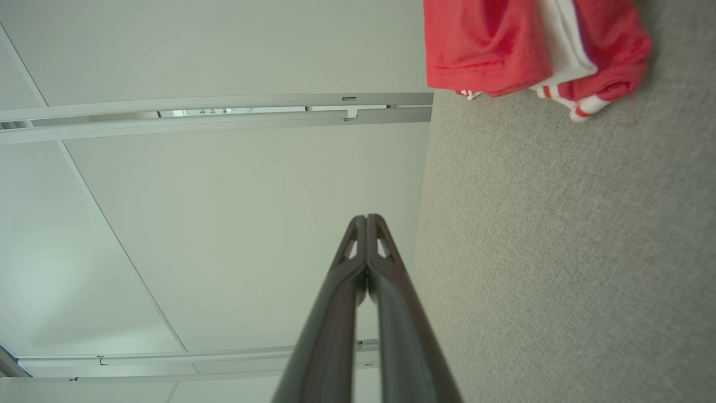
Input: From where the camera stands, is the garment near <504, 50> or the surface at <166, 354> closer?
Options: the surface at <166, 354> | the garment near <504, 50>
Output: the garment near <504, 50>
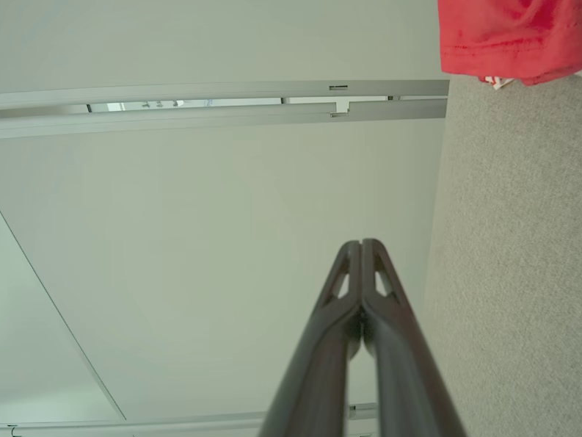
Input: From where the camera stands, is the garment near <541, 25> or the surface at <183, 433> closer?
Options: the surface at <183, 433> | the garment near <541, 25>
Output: the garment near <541, 25>
